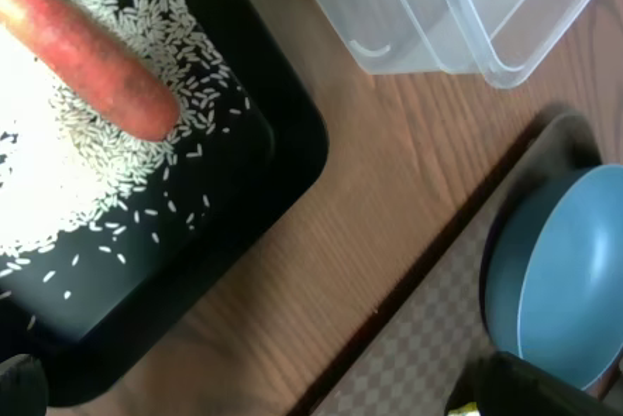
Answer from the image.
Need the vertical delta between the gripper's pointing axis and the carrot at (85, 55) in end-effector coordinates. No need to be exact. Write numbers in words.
Up by five centimetres.
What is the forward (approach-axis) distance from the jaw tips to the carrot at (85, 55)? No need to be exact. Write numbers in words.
Thirteen centimetres.
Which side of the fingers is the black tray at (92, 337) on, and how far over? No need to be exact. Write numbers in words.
Left by nine centimetres.
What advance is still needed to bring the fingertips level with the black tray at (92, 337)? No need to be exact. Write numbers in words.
Eleven centimetres.
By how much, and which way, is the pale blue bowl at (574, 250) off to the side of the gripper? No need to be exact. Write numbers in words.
Right by twenty-nine centimetres.
